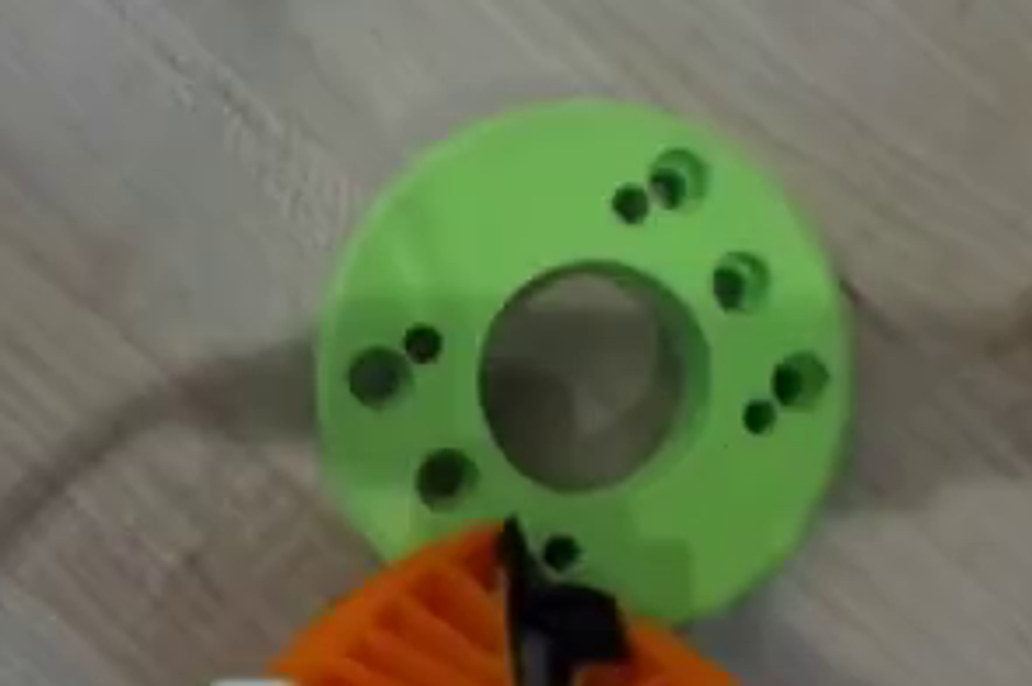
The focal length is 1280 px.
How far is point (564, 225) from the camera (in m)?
0.21
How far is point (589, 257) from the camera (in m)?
0.21
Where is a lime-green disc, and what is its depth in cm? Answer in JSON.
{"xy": [432, 267], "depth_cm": 20.7}
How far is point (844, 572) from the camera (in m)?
0.23
